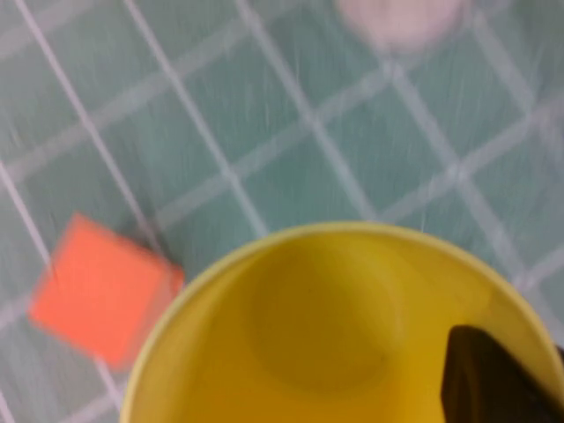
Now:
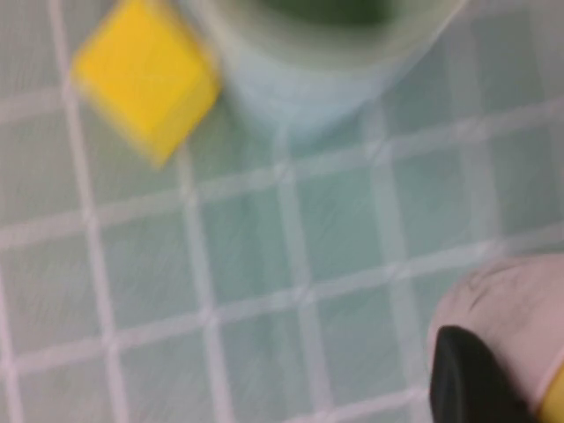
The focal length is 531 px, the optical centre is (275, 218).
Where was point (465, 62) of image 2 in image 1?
out of view
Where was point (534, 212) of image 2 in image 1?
out of view
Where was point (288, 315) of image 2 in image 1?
out of view
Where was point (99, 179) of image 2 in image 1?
out of view
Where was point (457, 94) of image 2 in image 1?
out of view
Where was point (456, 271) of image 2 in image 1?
out of view
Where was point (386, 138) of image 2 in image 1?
out of view
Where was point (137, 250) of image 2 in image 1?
out of view
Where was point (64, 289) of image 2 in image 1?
out of view
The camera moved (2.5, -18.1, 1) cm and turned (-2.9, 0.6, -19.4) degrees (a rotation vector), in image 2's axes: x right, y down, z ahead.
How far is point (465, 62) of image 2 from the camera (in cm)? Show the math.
Same point in image 1: out of view, so can't triangulate
Depth by eye ≈ 25.2 cm
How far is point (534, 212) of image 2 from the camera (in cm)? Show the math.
Same point in image 1: out of view, so can't triangulate
Depth by eye ≈ 25.0 cm
